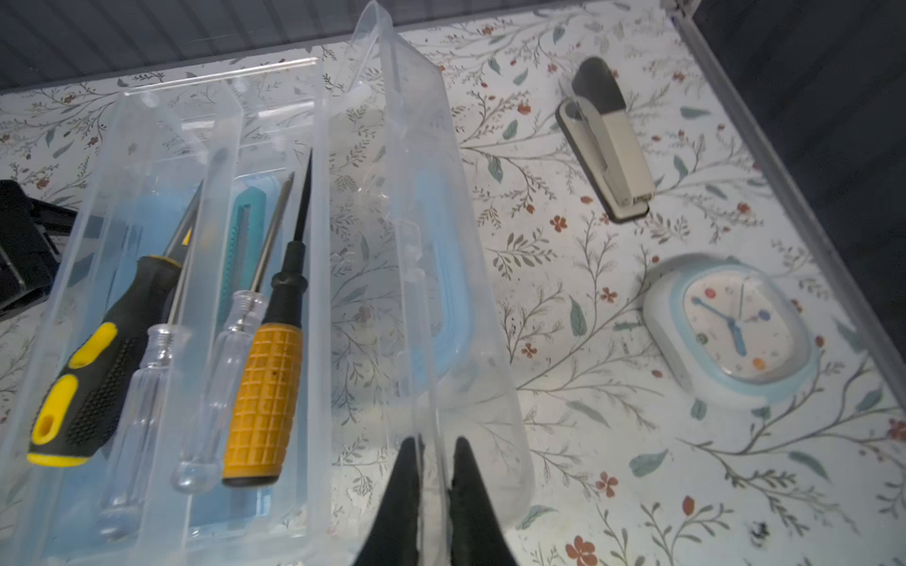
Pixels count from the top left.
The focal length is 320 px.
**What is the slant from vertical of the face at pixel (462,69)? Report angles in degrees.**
90 degrees

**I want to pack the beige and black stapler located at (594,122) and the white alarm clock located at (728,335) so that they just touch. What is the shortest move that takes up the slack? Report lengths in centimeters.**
6.6 cm

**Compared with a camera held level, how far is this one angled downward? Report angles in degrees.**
68 degrees

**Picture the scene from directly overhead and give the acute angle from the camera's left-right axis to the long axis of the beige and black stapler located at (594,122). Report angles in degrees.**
74 degrees

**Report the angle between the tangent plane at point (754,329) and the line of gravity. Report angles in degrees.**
89 degrees

